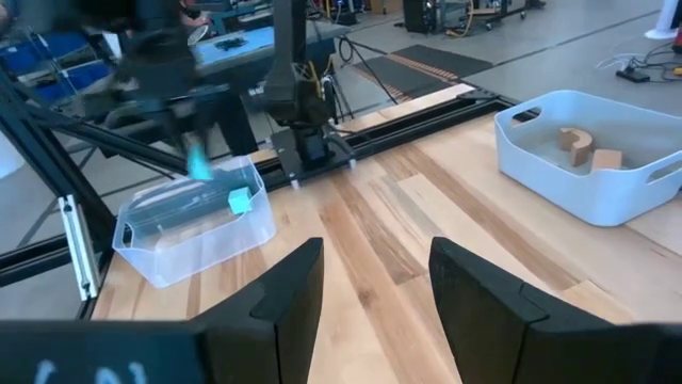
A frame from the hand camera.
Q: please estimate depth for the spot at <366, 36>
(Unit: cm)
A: About 498.9 centimetres
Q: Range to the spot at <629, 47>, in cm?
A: About 299.5 centimetres
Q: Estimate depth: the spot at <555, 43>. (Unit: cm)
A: About 342.1 centimetres
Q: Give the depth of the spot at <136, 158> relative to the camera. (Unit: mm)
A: About 508 millimetres
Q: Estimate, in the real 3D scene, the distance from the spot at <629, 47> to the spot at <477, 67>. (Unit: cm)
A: About 125.3 centimetres
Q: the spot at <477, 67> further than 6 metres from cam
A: No
